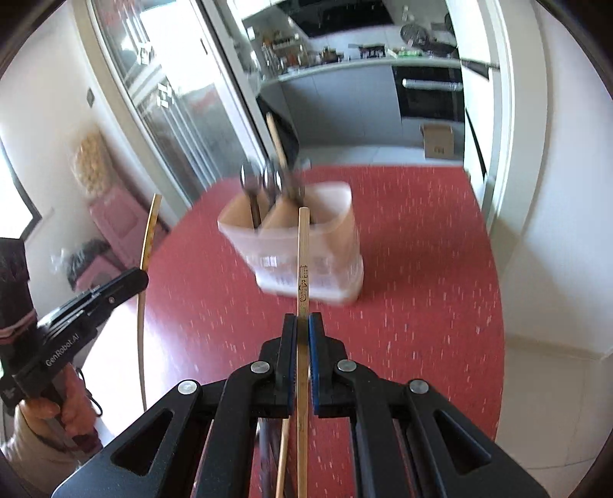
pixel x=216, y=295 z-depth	38.5 cm
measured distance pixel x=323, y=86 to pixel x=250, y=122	147.7 cm
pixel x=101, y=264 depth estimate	110.0 cm
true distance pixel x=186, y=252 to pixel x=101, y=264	116.1 cm
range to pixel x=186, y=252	50.7 cm
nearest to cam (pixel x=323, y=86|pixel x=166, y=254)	pixel x=166, y=254
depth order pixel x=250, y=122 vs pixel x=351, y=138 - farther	pixel x=351, y=138
